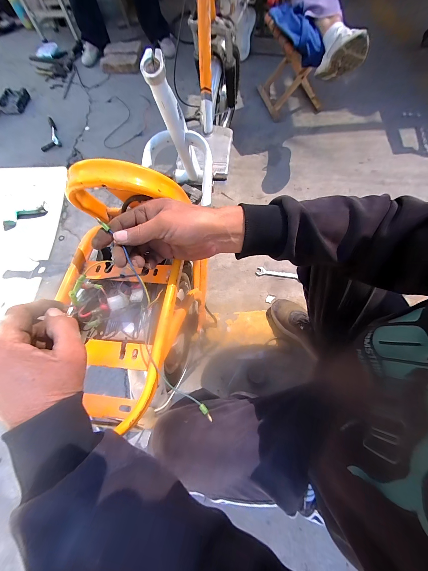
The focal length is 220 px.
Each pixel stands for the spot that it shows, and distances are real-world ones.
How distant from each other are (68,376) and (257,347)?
0.636 m

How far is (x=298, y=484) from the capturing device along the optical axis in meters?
0.362

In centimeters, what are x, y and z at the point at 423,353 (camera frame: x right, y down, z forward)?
(23.9, 7.7, 25.2)

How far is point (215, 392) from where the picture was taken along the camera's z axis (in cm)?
72.4

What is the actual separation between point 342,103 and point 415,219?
4.459 feet

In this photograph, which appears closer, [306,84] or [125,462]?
[125,462]

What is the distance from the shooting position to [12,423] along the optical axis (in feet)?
0.603

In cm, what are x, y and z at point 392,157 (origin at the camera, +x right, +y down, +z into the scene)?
(81.6, -58.6, 100.9)

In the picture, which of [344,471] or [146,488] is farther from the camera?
[344,471]

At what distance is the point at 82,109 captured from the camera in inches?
48.63

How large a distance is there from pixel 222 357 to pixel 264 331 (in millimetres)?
176

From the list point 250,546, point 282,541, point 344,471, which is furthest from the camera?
point 282,541

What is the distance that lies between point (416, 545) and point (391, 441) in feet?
0.287

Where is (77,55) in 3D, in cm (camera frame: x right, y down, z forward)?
(-88.8, -149.6, 143.2)

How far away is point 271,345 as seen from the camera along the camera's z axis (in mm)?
758

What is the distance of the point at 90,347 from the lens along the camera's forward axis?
27.8 centimetres

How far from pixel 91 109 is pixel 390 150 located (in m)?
1.555

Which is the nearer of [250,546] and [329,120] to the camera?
[250,546]

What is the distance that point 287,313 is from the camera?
0.747 metres

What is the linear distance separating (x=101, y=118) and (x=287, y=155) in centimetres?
102.1

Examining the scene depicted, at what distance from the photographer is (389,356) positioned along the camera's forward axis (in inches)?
11.38

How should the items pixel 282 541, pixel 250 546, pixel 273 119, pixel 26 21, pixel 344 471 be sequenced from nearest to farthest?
pixel 250 546, pixel 344 471, pixel 282 541, pixel 273 119, pixel 26 21

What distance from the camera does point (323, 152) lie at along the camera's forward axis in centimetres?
104.2
